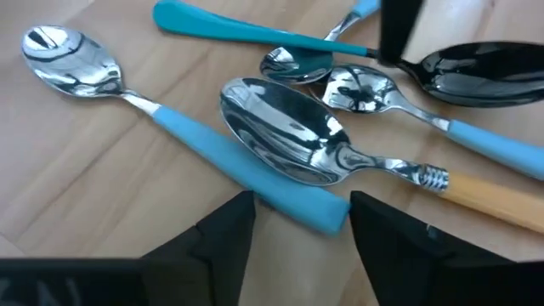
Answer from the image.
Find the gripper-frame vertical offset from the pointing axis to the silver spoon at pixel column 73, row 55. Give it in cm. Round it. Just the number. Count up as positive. 5
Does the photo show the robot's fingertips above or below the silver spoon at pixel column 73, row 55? Below
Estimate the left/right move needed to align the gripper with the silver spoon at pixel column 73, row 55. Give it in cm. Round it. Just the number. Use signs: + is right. -10
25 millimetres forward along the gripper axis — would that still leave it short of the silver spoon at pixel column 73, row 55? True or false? True
